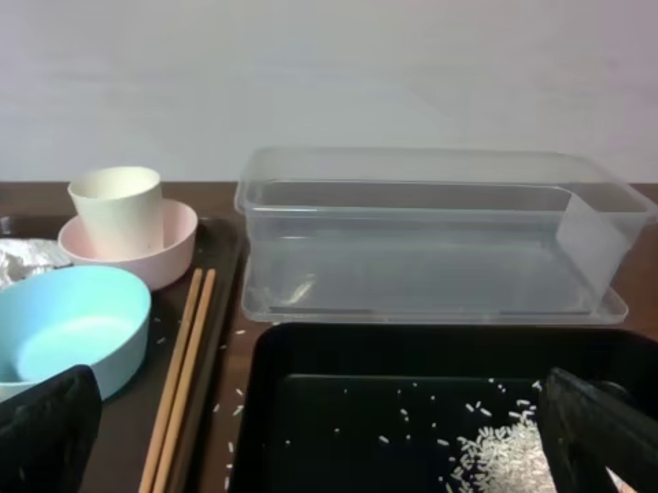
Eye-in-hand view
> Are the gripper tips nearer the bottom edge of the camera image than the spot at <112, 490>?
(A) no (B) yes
(A) no
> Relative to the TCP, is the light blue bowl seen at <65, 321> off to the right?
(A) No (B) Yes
(A) No
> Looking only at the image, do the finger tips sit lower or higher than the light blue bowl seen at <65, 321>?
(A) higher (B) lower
(B) lower
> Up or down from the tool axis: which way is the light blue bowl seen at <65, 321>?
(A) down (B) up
(A) down
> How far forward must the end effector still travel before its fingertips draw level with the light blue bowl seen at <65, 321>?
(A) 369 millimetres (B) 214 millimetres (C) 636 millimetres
(B) 214 millimetres
